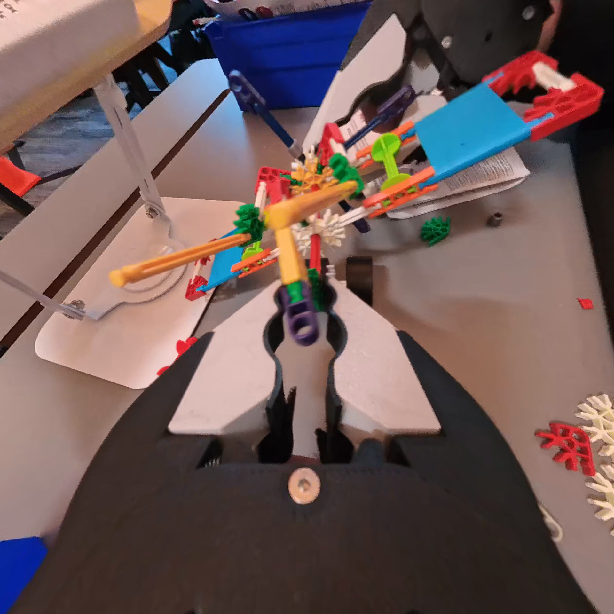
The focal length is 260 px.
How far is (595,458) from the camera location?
0.146 meters

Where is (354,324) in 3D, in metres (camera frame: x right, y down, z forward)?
(0.018, 0.006, 0.098)

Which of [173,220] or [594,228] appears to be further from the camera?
[173,220]

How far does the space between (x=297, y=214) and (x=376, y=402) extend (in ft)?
0.263

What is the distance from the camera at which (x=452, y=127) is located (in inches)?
5.33

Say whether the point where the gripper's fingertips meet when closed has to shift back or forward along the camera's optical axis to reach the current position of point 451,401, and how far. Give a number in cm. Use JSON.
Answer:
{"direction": "back", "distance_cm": 8.3}

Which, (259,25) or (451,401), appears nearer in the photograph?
(451,401)

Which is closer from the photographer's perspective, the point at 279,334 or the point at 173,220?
the point at 279,334

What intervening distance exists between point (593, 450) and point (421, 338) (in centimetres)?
10.8

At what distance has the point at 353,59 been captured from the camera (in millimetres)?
170

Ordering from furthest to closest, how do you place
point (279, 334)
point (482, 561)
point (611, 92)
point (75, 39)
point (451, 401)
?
point (611, 92), point (75, 39), point (279, 334), point (451, 401), point (482, 561)

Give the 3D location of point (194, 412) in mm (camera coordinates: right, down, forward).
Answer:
(-29, 27, 66)

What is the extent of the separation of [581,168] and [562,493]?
0.282 m

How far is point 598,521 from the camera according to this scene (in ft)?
0.440

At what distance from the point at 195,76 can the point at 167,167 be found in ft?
1.097

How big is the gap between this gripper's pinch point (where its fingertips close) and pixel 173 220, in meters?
0.248

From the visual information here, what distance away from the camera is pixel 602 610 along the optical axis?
0.120m

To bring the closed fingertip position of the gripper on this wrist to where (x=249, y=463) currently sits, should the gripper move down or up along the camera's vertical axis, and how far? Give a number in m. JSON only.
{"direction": "down", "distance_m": 0.049}

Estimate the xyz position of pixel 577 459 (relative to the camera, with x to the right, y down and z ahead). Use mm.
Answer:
(154, 86, 146)

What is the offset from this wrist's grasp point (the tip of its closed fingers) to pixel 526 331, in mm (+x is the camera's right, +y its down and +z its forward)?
(159, 33, 35)

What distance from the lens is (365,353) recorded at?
8.4cm

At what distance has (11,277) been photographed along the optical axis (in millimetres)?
176

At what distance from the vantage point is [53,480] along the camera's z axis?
0.191 metres

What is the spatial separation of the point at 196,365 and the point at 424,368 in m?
0.071

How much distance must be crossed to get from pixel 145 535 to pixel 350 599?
1.34 inches

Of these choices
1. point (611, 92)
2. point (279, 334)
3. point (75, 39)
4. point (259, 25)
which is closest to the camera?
point (279, 334)

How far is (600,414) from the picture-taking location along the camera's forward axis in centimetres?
15.2
